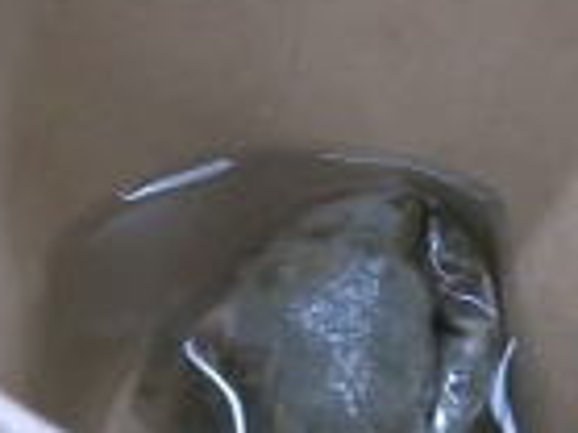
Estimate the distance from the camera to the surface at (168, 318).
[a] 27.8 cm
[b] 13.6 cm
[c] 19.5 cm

b

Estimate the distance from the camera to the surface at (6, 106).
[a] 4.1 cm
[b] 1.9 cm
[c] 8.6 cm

c

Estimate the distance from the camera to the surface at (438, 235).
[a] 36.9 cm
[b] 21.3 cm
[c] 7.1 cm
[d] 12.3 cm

d

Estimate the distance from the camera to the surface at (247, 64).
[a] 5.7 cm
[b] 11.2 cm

b

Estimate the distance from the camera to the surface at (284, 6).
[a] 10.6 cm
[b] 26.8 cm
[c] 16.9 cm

a

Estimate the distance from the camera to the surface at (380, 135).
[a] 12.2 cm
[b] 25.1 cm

a

